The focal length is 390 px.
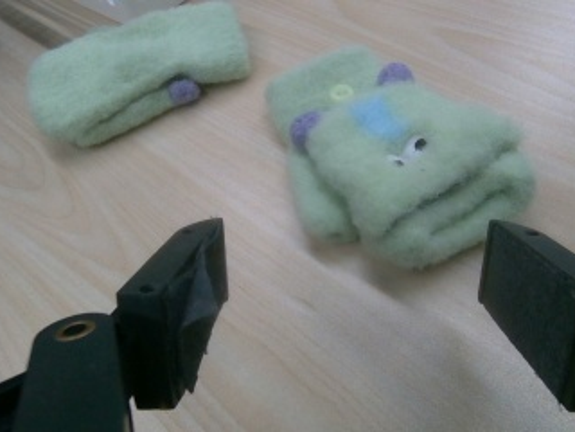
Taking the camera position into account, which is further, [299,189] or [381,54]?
[381,54]

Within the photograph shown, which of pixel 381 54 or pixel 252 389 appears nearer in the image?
pixel 252 389

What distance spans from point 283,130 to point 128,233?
84 millimetres

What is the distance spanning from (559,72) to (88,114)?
0.226m

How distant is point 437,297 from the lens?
0.132 metres

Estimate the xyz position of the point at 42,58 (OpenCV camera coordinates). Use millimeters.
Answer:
(-128, -83, 214)

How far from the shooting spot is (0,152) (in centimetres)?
23.6

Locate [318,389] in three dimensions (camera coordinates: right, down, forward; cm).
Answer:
(1.0, 5.7, 12.7)

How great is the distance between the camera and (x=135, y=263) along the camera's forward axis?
0.561 feet

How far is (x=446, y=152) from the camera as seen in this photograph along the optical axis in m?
0.126

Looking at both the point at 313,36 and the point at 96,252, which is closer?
the point at 96,252

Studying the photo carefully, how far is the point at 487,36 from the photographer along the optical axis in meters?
0.194

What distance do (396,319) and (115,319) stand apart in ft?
0.309

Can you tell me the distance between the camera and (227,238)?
16.7 cm

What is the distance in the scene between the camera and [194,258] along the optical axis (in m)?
0.079

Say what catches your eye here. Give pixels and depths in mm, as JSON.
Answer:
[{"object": "green mitten", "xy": [405, 162], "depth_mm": 129}, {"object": "table", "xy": [568, 108], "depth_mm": 159}]

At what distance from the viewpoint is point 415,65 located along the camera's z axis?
0.195 meters
